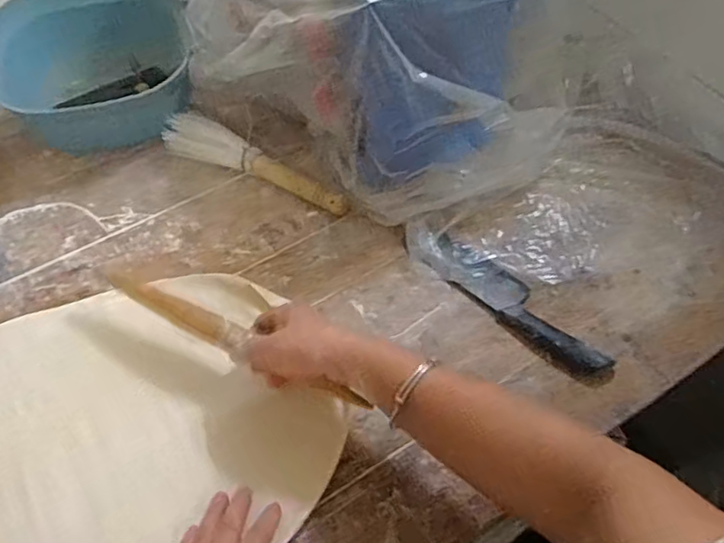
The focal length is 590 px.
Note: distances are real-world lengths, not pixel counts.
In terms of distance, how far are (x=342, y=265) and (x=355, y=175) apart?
102 millimetres

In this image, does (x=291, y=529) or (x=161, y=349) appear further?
(x=161, y=349)

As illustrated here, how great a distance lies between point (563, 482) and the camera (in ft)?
1.266

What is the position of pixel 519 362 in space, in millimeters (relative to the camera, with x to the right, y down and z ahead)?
(157, 90, 584)

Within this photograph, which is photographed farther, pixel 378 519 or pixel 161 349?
pixel 161 349

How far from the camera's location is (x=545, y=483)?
393 mm

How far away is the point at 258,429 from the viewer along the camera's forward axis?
0.550m

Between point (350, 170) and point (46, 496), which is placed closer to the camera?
point (46, 496)

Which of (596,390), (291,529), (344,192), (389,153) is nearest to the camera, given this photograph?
(291,529)

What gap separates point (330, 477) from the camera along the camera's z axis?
52.0 cm

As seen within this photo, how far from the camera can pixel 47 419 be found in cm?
55.4

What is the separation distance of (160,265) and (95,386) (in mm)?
144

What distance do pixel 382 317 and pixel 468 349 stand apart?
0.095 metres

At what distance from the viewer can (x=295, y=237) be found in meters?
0.681

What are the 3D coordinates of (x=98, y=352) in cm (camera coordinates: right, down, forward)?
(-25.7, 7.9, 59.1)

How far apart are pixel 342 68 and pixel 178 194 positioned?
0.275 m

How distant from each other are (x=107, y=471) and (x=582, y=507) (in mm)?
398

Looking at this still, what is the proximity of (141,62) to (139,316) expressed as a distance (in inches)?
16.55

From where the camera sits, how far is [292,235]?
683 millimetres

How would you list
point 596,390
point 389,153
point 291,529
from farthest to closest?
point 389,153 > point 596,390 > point 291,529

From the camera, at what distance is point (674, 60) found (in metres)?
0.729

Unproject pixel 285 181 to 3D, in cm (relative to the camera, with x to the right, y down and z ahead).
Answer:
(-9.0, -10.8, 71.2)

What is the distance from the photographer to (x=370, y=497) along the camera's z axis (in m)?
0.516
